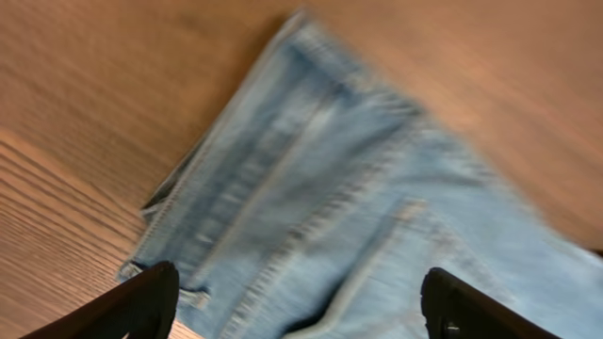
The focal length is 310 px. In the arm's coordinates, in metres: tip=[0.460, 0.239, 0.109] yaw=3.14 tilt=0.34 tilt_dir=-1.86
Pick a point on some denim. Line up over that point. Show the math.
Denim: pixel (327, 197)
Going straight down, the gripper lands at: (284, 198)
Error right in the picture ~ 0.029 m
Error up in the picture ~ 0.001 m
Picture right, in the arm's axes = (cos(yaw), sin(yaw)) = (cos(3.14), sin(3.14)) = (-1.000, 0.002)
Picture up, in the arm's axes = (-sin(yaw), cos(yaw)) = (-0.002, -1.000)
Move = error right * picture right + error up * picture up = 0.029 * (-1.000, 0.002) + 0.001 * (-0.002, -1.000) = (-0.029, -0.001) m
Goal = tip + move = (0.460, 0.239) + (-0.029, -0.001) = (0.431, 0.238) m
Length of the move = sqrt((-0.029)**2 + (-0.001)**2) = 0.029 m
Lined up to begin with (within 0.02 m)? 0.029 >= 0.02, so no
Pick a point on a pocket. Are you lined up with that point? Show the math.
Pocket: pixel (373, 309)
Going straight down, the gripper lands at: (284, 198)
Error right in the picture ~ 0.065 m
Error up in the picture ~ -0.085 m
Picture right, in the arm's axes = (cos(yaw), sin(yaw)) = (cos(3.14), sin(3.14)) = (-1.000, 0.002)
Picture up, in the arm's axes = (-sin(yaw), cos(yaw)) = (-0.002, -1.000)
Move = error right * picture right + error up * picture up = 0.065 * (-1.000, 0.002) + (-0.085) * (-0.002, -1.000) = (-0.065, 0.085) m
Goal = tip + move = (0.460, 0.239) + (-0.065, 0.085) = (0.395, 0.324) m
Length of the move = sqrt((-0.065)**2 + 0.085**2) = 0.107 m
Lined up (within 0.02 m)? 0.107 >= 0.02, so no
